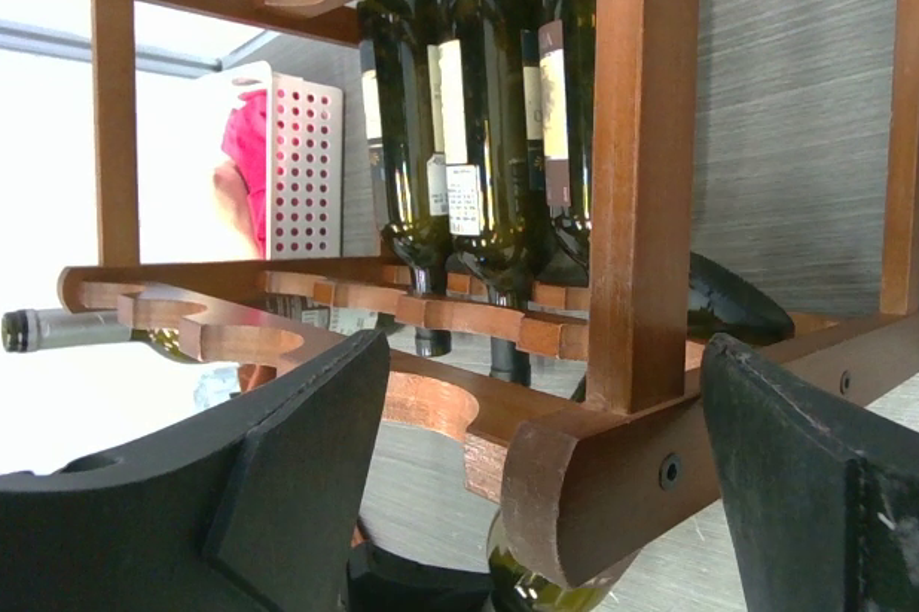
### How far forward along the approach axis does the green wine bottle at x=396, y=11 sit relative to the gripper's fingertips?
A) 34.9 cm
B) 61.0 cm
A)

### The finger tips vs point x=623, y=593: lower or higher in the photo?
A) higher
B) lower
A)

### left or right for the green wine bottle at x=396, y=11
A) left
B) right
A)

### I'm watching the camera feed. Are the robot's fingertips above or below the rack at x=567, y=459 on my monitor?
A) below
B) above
B)

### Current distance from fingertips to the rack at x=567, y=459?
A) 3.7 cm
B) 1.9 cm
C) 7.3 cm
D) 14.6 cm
A)

